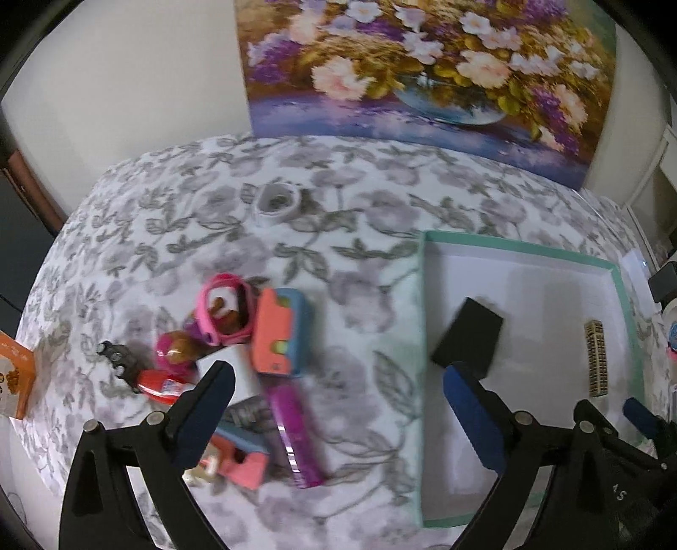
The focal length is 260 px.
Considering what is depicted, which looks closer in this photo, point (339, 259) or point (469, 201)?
point (339, 259)

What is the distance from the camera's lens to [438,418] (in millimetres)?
166

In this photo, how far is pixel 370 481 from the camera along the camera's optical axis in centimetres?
15.0

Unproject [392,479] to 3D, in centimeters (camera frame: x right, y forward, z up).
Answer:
(4.0, 14.9, -13.6)

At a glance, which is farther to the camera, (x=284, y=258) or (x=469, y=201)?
(x=469, y=201)

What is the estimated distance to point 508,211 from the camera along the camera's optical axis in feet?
0.858

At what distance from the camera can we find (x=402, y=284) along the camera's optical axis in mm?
223

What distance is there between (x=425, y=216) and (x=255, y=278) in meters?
0.179

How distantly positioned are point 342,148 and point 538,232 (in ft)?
0.934

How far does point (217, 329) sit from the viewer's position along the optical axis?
0.594 feet

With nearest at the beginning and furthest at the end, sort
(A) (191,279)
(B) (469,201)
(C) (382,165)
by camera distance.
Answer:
(A) (191,279) < (B) (469,201) < (C) (382,165)

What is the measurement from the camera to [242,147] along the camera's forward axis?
0.357 m

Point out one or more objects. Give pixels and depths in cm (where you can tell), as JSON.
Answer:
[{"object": "pink ring toy", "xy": [222, 313]}, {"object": "magenta stick", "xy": [292, 427], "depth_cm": 16.3}, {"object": "orange packet", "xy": [15, 380]}, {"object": "black plug adapter", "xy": [467, 336], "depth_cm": 16.5}, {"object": "orange-and-blue case", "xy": [279, 332], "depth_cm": 18.8}, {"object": "white tape roll", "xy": [277, 201], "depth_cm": 28.1}]

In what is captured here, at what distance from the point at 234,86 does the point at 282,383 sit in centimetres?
45.7

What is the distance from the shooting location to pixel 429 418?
0.546ft

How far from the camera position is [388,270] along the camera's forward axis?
0.755 ft

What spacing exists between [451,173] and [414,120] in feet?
0.323

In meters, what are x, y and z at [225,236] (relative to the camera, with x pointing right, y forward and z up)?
(-0.122, 0.262, 0.060)
